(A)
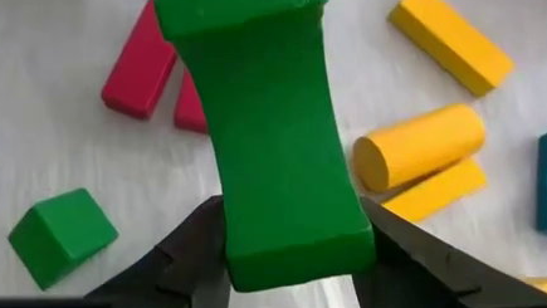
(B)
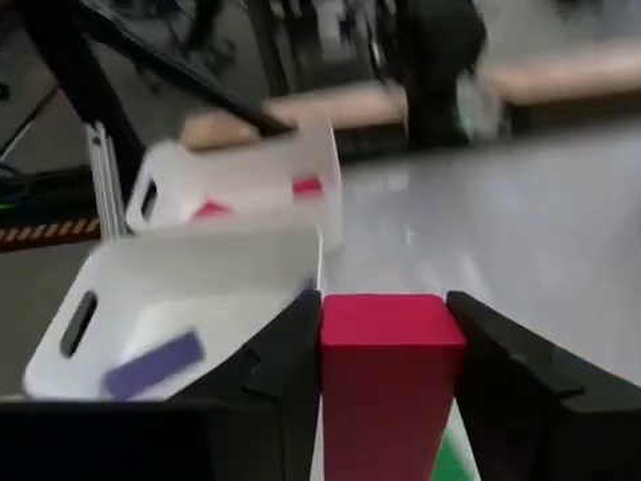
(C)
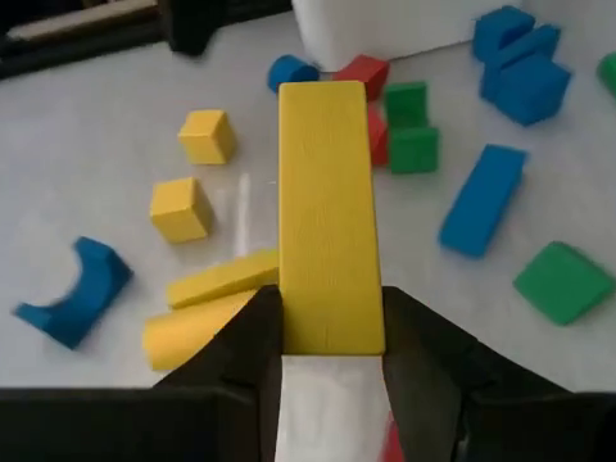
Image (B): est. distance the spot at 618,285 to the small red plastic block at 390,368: 34.2 centimetres
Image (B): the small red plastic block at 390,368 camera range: 8.6 centimetres
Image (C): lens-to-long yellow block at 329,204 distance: 10.5 centimetres
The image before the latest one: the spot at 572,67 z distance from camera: 57.2 centimetres
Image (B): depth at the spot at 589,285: 34.6 centimetres
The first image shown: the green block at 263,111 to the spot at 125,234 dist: 13.6 centimetres
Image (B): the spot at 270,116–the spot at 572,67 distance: 41.8 centimetres
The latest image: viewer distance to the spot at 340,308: 9.7 centimetres
